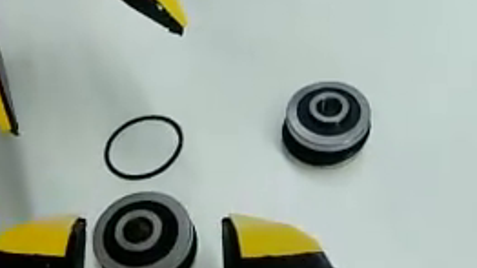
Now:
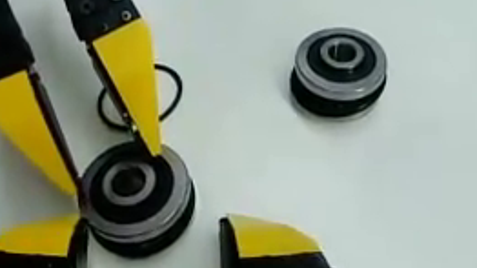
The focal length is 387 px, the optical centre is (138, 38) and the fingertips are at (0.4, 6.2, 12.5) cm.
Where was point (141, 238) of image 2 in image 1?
out of view
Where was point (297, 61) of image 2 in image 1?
[288, 114]
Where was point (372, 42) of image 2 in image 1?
[357, 94]
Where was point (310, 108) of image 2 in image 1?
[300, 157]
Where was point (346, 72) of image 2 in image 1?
[333, 125]
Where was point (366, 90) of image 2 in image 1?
[352, 141]
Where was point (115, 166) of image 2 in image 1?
[125, 216]
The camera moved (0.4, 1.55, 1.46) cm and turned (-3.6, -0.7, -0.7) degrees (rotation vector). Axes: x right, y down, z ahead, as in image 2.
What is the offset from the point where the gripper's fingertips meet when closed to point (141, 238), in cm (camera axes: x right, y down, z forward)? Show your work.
In image 1: out of view, so can't triangulate
Depth ≈ 11.4 cm
Right of the camera ≈ 0.1 cm
Down from the camera ≈ 6.5 cm
From the fingertips = (right, down, depth) - fingertips = (0.1, 6.5, 11.4) - (0.4, 6.2, 12.5) = (-0.3, 0.3, -1.1) cm
Would the fingertips close on that exact spot? yes
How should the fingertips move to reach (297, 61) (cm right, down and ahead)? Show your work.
In image 1: (288, 114)
Lens distortion: too large to triangulate
Depth ≈ 15.4 cm
Right of the camera ≈ 6.7 cm
Down from the camera ≈ 0.9 cm
From the fingertips = (right, down, depth) - fingertips = (6.7, 0.9, 15.4) - (0.4, 6.2, 12.5) = (6.3, -5.3, 2.9) cm
Would the fingertips close on that exact spot? no
